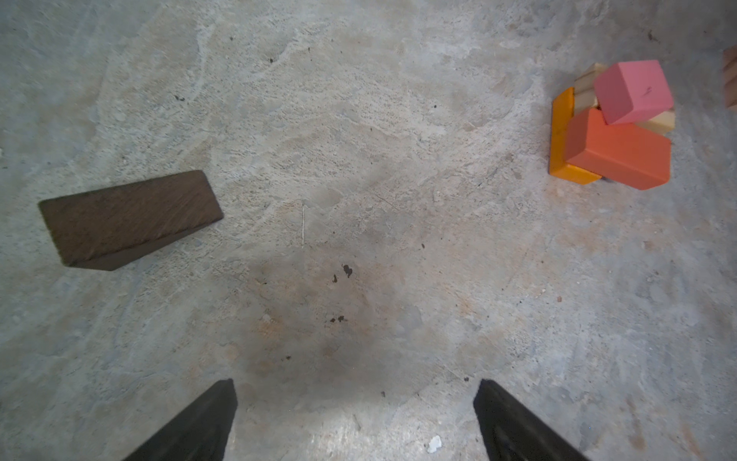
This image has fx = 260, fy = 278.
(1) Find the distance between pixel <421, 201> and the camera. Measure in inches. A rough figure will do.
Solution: 7
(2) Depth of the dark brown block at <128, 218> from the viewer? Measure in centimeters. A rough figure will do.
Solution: 12
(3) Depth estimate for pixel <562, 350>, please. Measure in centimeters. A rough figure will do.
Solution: 17
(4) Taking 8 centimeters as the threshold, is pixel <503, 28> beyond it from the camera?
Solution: Yes
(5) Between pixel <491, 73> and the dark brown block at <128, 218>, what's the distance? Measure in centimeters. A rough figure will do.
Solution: 24
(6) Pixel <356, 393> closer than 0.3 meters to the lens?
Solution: Yes
